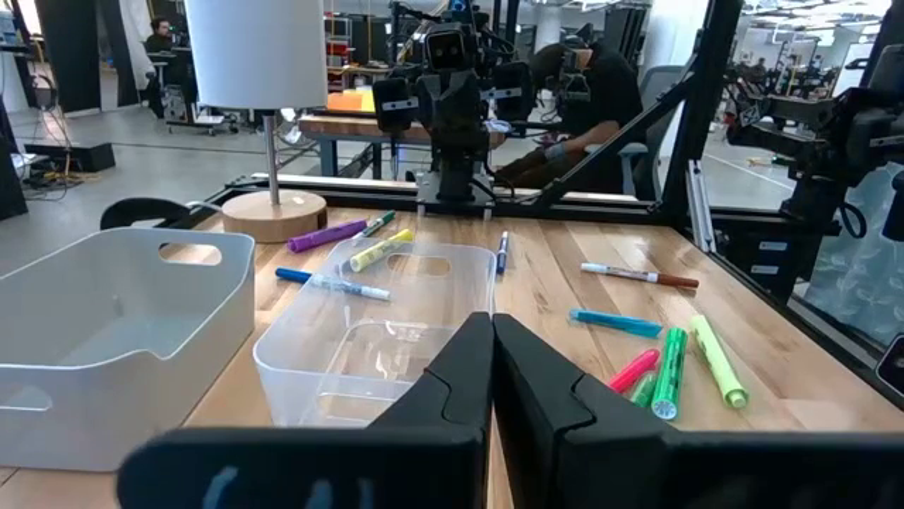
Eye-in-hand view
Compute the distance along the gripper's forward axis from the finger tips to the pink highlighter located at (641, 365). 9.2 inches
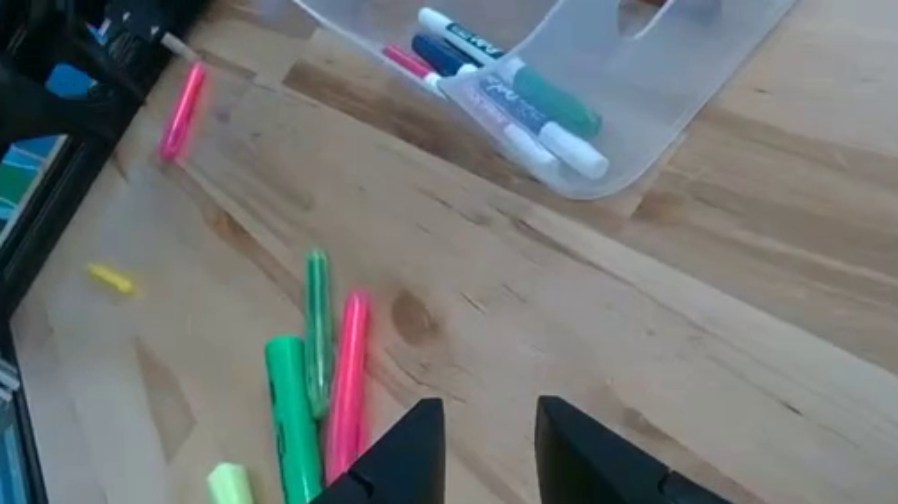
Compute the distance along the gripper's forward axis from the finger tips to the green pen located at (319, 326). 5.9 inches
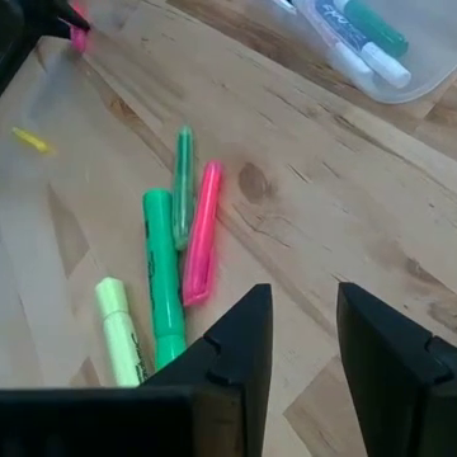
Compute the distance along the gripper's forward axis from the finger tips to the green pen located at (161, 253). 4.7 inches
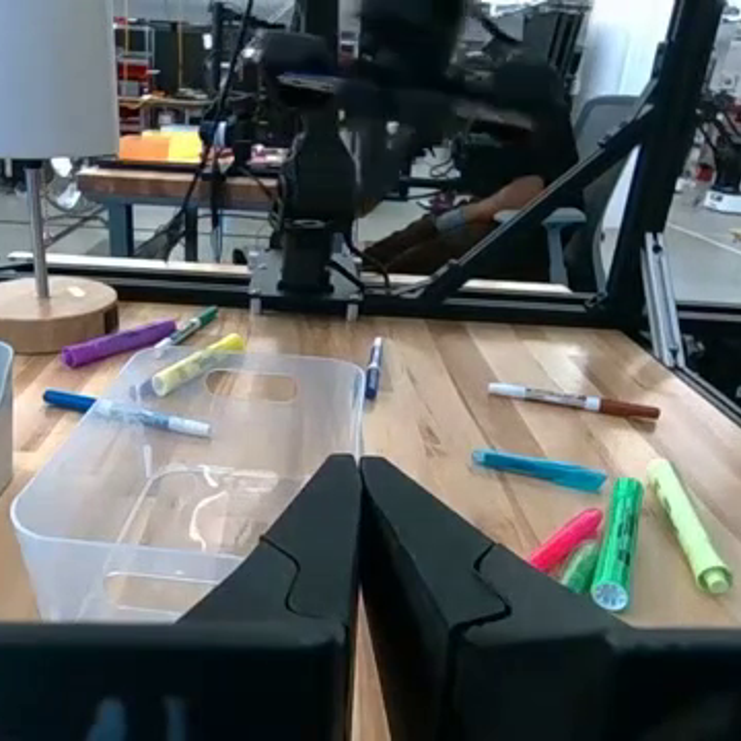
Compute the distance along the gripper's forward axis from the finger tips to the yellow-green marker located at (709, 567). 7.8 inches
